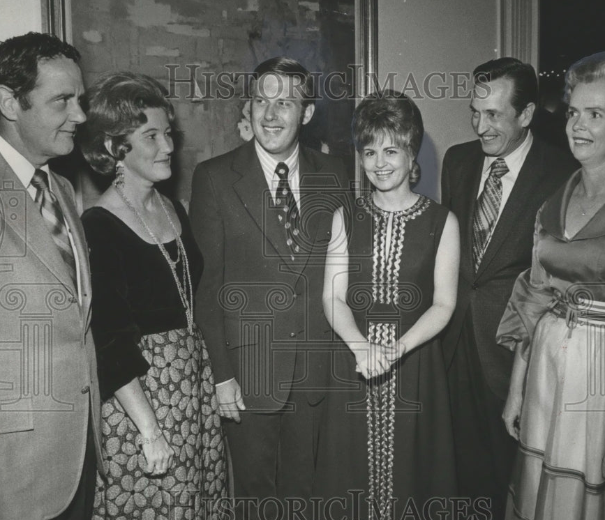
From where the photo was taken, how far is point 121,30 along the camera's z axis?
2.20 metres

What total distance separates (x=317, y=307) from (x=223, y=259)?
1.16ft

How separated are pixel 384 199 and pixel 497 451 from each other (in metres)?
0.96

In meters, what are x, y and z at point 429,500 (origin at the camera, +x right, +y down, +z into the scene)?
(0.43, 0.82, 2.31)

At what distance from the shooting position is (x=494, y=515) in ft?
7.67

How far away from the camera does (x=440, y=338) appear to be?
2.28 m

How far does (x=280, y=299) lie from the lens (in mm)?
2272

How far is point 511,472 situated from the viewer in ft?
7.66

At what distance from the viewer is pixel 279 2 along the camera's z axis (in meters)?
2.30

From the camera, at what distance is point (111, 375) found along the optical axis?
7.06ft

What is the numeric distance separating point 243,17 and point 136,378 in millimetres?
1244

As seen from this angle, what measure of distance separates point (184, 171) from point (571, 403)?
1.50 metres

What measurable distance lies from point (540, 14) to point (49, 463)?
86.6 inches

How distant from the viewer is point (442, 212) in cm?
226

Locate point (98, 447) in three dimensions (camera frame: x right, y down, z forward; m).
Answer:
(-0.65, 0.59, 2.17)

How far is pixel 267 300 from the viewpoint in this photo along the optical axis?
89.4 inches

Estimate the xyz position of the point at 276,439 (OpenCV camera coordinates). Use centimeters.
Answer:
(-9, 61, 231)

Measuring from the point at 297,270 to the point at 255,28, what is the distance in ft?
2.74
